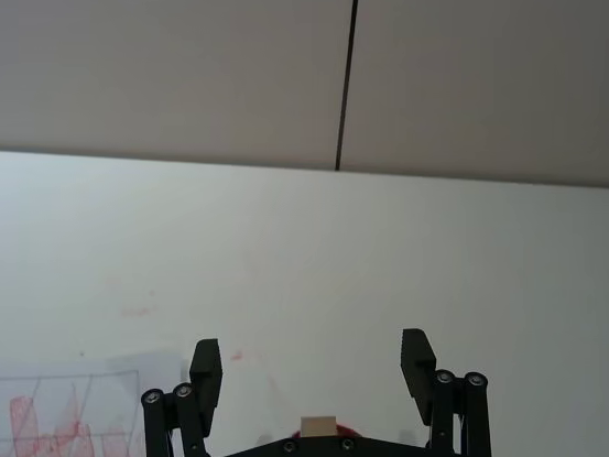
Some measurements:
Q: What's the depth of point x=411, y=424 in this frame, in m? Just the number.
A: 0.276
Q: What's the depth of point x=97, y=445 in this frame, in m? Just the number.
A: 0.251
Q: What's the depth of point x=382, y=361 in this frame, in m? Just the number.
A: 0.303
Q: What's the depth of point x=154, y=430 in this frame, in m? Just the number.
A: 0.130
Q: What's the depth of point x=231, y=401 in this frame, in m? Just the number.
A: 0.276
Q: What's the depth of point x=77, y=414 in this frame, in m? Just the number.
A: 0.263
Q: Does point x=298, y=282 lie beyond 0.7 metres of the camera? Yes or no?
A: no
